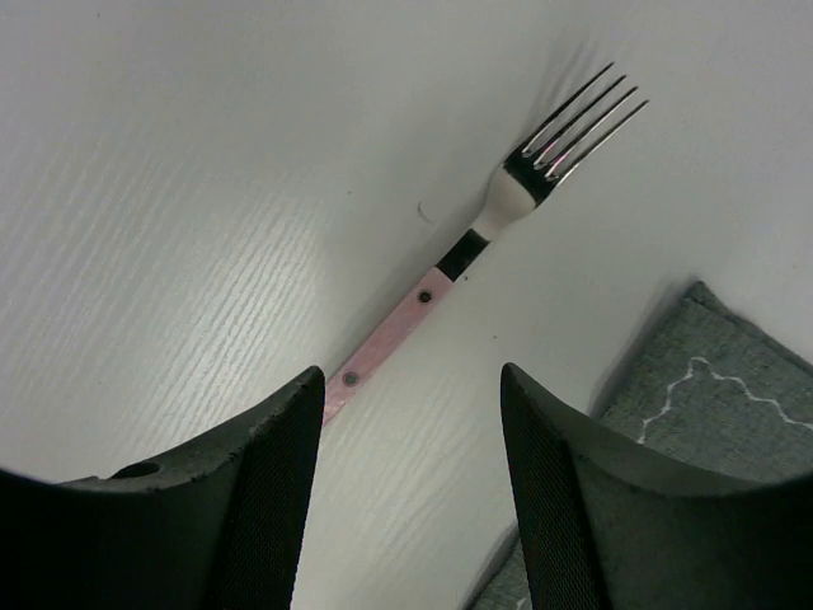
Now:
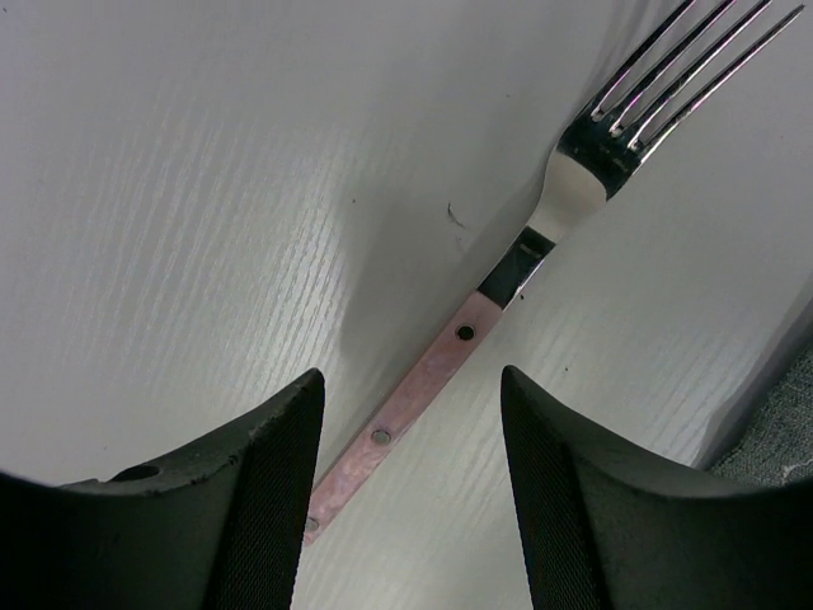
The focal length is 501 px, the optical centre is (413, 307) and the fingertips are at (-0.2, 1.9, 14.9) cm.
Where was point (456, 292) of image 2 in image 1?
[419, 267]
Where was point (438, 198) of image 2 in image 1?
[412, 198]
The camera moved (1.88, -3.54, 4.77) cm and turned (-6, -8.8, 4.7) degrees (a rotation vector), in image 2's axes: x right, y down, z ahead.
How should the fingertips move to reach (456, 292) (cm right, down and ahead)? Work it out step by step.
Match in image 1: (419, 267)
Lens distortion: small
With the camera's turn undone = (419, 267) rotated by (6, 8.8, -4.7) degrees = (492, 209)
Disparity in y = 209 - 292 = -83 px
Pixels from centre = 209 - 307 = -98 px
Depth = (focal length · move down - pixels from centre · move ahead) / disparity = (501 · (-3.54) - (-98) · 4.77) / (-83) = (-1773.54 - (-467.46)) / (-83) = -1306.08 / (-83) = 15.7 cm
Right of the camera = (x - centre x) · depth / focal length = (456 - 413) · 15.7 / 501 = 1.3 cm
Down from the camera = (y - centre y) · depth / focal length = (292 - 307) · 15.7 / 501 = -0.5 cm
Offset = (right, down, depth) - fingertips = (1.3, -0.5, 15.7) - (-0.2, 1.9, 14.9) = (1.5, -2.4, 0.8) cm
Between the fingers? no
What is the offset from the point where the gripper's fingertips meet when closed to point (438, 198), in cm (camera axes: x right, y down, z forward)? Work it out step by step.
Match in image 1: (412, 198)
Lens distortion: small
With the camera's turn undone = (412, 198) rotated by (6, 8.8, -4.7) degrees = (479, 137)
Disparity in y = 137 - 198 = -61 px
Pixels from centre = 137 - 307 = -170 px
Depth = (focal length · move down - pixels from centre · move ahead) / disparity = (501 · (-3.54) - (-170) · 4.77) / (-61) = (-1773.54 - (-810.9)) / (-61) = -962.64 / (-61) = 15.8 cm
Right of the camera = (x - centre x) · depth / focal length = (438 - 413) · 15.8 / 501 = 0.8 cm
Down from the camera = (y - centre y) · depth / focal length = (198 - 307) · 15.8 / 501 = -3.4 cm
Offset = (right, down, depth) - fingertips = (0.8, -3.4, 15.8) - (-0.2, 1.9, 14.9) = (1.0, -5.3, 0.9) cm
Between the fingers? no
